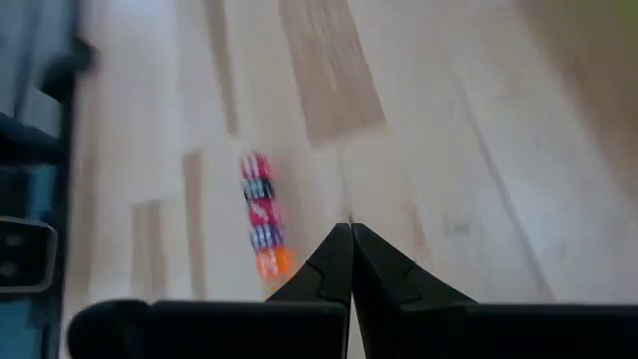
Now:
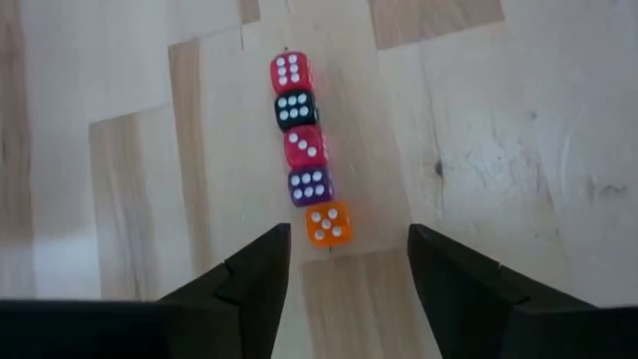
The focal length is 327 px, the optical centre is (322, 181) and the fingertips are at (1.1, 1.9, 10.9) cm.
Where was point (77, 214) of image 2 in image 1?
[119, 269]
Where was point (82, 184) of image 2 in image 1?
[124, 248]
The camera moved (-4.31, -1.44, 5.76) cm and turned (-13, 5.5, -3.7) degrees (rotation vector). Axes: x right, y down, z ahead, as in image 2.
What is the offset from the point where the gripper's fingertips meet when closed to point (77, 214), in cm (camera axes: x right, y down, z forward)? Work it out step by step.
Same point in image 1: (119, 269)
Lens distortion: small
With the camera's turn undone = (119, 269) rotated by (13, -5.5, 3.7) degrees = (77, 181)
Parallax in y = 181 − 214 = -33 px
Pixels from centre = 181 − 181 = 0 px
Depth = (focal length × move down − pixels from centre × move ahead) ÷ parallax = (327 × (-1.44) − 0 × 5.76) ÷ (-33) = (-470.88 − 0) ÷ (-33) = -470.88 ÷ (-33) = 14.3 cm
Right of the camera = (x − centre x) × depth ÷ focal length = (77 − 322) × 14.3 ÷ 327 = -10.7 cm
Down from the camera = (y − centre y) × depth ÷ focal length = (214 − 181) × 14.3 ÷ 327 = 1.4 cm
From the fingertips = (right, down, depth) − fingertips = (-10.7, 1.4, 14.3) − (1.1, 1.9, 10.9) = (-11.8, -0.5, 3.4) cm
If I closed now, would that point be between the fingertips? no
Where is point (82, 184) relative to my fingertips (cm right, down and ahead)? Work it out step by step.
Same point in image 1: (124, 248)
Lens distortion: small
With the camera's turn undone = (124, 248) rotated by (13, -5.5, 3.7) degrees = (80, 160)
Parallax in y = 160 − 184 = -24 px
Pixels from centre = 160 − 181 = -21 px
Depth = (focal length × move down − pixels from centre × move ahead) ÷ parallax = (327 × (-1.44) − (-21) × 5.76) ÷ (-24) = (-470.88 − (-120.96)) ÷ (-24) = -349.92 ÷ (-24) = 14.6 cm
Right of the camera = (x − centre x) × depth ÷ focal length = (82 − 322) × 14.6 ÷ 327 = -10.7 cm
Down from the camera = (y − centre y) × depth ÷ focal length = (184 − 181) × 14.6 ÷ 327 = 0.1 cm
From the fingertips = (right, down, depth) − fingertips = (-10.7, 0.1, 14.6) − (1.1, 1.9, 10.9) = (-11.8, -1.8, 3.7) cm
If I closed now, would that point be between the fingertips? no
